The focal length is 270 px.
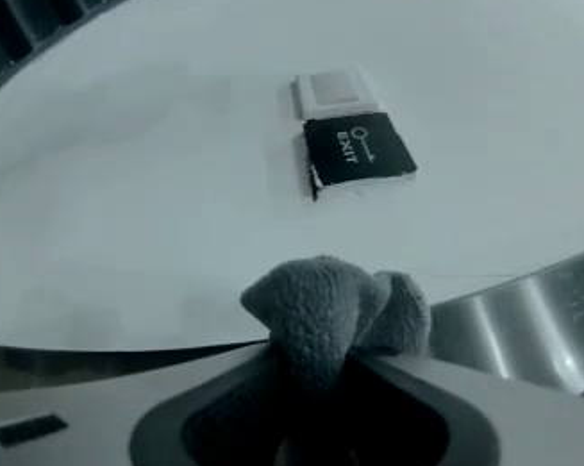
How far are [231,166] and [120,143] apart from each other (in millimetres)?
167

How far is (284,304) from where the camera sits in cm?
9.1

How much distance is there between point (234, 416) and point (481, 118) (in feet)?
0.99

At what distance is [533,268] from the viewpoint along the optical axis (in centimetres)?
14.5

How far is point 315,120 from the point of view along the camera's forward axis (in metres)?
0.24

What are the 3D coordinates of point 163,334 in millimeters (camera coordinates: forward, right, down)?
(171, -88, 70)

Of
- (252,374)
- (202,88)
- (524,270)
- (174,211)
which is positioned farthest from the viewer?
(202,88)

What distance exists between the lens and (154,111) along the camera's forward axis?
12.01 inches

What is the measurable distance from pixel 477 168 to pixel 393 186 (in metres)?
0.08

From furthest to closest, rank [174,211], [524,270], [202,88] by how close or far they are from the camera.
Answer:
1. [202,88]
2. [174,211]
3. [524,270]

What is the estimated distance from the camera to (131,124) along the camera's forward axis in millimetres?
302

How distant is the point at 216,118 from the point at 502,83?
0.34 meters

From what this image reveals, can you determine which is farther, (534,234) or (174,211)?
(174,211)

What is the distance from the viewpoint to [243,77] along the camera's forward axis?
30.7 centimetres

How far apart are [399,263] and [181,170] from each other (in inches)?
8.18

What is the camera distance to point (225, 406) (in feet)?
0.22

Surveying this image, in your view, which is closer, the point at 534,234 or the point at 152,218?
the point at 534,234

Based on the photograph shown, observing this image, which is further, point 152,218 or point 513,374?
point 152,218

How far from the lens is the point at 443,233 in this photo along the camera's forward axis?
172mm

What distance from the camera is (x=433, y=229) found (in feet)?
0.57

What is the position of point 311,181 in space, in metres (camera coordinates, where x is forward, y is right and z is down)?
(0.212, 0.016, -0.042)

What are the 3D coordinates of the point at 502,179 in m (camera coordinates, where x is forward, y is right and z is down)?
(0.181, 0.176, -0.042)

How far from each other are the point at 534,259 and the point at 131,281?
302 mm
